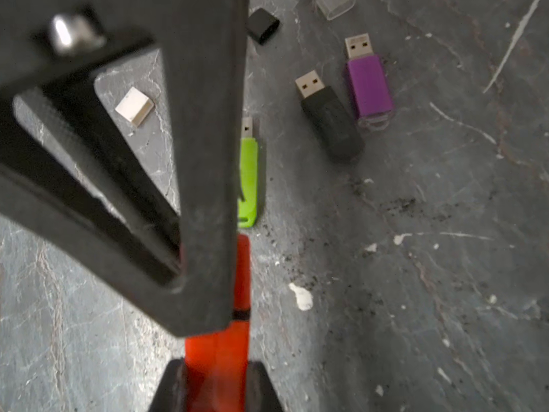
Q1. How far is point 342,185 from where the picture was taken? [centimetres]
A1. About 18.0 cm

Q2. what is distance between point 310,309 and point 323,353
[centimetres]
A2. About 1.8 cm

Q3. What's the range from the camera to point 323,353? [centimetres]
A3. About 16.4 cm

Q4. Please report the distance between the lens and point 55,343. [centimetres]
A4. About 17.3 cm

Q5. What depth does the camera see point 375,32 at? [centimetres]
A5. About 19.7 cm

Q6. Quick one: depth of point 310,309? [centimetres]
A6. About 16.9 cm

